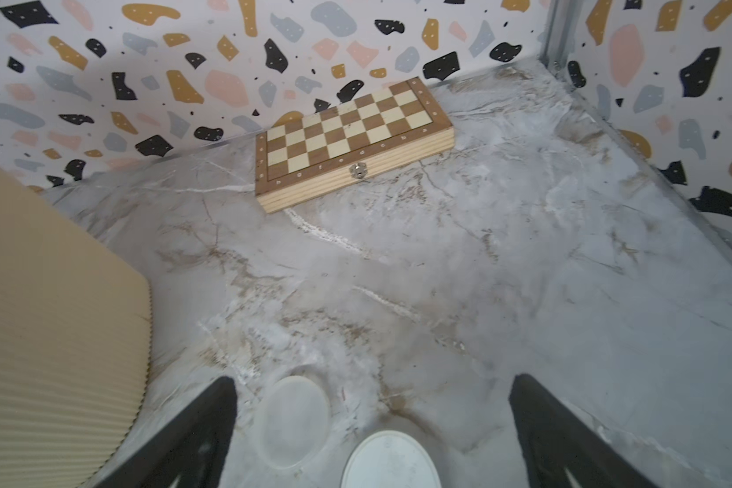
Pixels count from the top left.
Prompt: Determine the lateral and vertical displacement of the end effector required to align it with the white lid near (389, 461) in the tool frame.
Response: Right: 0.4 inches, then down: 4.9 inches.

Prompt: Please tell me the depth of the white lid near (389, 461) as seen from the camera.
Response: 7.4 inches.

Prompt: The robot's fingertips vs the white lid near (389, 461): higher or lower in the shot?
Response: Higher.

